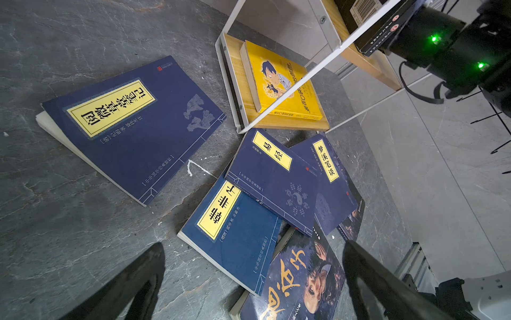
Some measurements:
Operator: To touch the blue book at 231,229, would the camera have to travel farther than the yellow cartoon-cover book at 272,72 is from it?
Robot: No
Operator: Suppose the blue book at 231,229 and the yellow cartoon-cover book at 272,72 traded spots. Would the blue book at 231,229 then be nearer the camera than the yellow cartoon-cover book at 272,72?
Robot: No
Operator: Is pulling the yellow cartoon-cover book at 272,72 to the right in the photo a way to move it away from the top navy book at 139,120?
Robot: Yes
Operator: If this photo were flipped horizontally, left to right, would the blue book at 231,229 be on the left or right side of the top navy book at 139,120?
Robot: Left
